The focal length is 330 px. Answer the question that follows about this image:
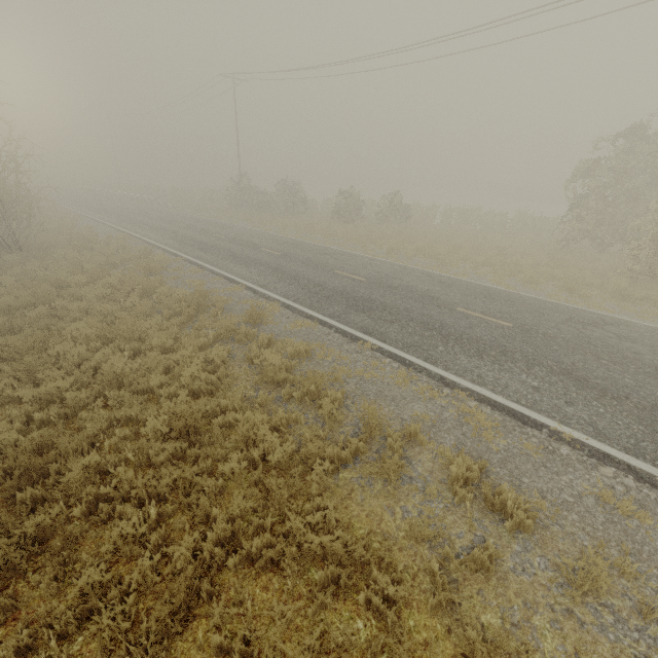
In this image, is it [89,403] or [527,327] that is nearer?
[89,403]

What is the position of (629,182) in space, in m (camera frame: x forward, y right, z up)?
(16.64, 15.21, 7.41)

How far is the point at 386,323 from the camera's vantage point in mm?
10102

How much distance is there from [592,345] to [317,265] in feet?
35.2

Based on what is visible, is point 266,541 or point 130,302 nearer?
point 266,541

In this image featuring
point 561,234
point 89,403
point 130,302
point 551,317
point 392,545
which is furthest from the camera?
point 561,234

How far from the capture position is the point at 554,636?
142 inches

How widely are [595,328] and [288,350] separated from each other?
9.13 m

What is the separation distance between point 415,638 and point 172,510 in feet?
11.9

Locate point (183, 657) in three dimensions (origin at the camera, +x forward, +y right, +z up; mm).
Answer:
(3551, -1570, -3545)

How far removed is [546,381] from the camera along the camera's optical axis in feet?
24.3

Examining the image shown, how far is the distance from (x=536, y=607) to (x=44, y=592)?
230 inches

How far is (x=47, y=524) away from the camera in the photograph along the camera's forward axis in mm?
4555

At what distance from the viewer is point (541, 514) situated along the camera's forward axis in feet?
15.9

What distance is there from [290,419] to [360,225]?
22.8 m

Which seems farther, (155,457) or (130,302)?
(130,302)

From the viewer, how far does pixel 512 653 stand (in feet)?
11.6

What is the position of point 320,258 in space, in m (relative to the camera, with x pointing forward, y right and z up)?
(16.75, -0.44, 3.59)

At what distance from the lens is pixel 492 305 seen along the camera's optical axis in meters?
11.3

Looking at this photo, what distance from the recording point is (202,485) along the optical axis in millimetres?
5141

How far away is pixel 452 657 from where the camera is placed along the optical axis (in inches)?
140

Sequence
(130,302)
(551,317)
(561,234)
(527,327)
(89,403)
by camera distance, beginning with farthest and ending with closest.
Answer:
1. (561,234)
2. (130,302)
3. (551,317)
4. (527,327)
5. (89,403)
